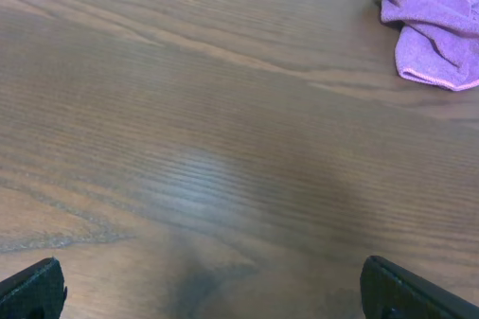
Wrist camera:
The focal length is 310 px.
left or right for the cloth at (452, 53)
Right, judging by the image.
Looking through the gripper camera, what's the vertical distance between the gripper's aim line and the cloth at (452, 53)?
Jog 4.9 centimeters up.
From the fingertips, how far forward (along the gripper axis) is the cloth at (452, 53)?
The cloth at (452, 53): 27.1 centimeters.
